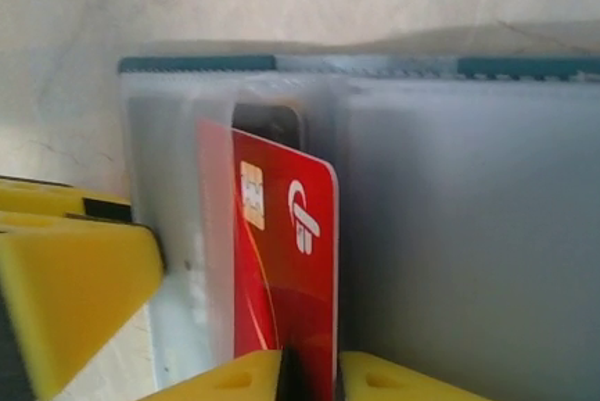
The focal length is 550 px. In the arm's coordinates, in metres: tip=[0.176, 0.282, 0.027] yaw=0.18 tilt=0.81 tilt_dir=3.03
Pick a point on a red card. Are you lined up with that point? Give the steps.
Red card: at (281, 242)
Going straight down, the gripper lands at: (309, 379)
Error right in the image ≈ -0.005 m
Error up in the image ≈ 0.024 m
Image right, in the arm's axes = (cos(yaw), sin(yaw)) = (cos(0.18), sin(0.18)) = (0.984, 0.179)
Image up, in the arm's axes = (-sin(yaw), cos(yaw)) = (-0.179, 0.984)
Move = error right × image right + error up × image up = -0.005 × (0.984, 0.179) + 0.024 × (-0.179, 0.984) = (-0.009, 0.023) m
Goal = tip + move = (0.176, 0.282) + (-0.009, 0.023) = (0.167, 0.305) m
Length of the move = √((-0.009)² + 0.023²) = 0.025 m
Lined up (within 0.02 m)? 0.025 ≥ 0.02, so no
